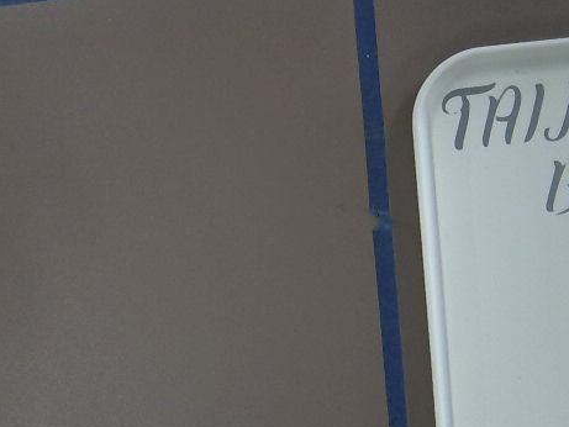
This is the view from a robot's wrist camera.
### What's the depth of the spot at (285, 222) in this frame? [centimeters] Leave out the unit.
30.3

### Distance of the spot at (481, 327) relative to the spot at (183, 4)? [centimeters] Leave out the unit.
22.7

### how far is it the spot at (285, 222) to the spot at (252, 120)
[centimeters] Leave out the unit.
5.6

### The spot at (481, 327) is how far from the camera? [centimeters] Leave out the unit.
30.3

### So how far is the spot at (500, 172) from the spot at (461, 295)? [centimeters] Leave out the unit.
6.6

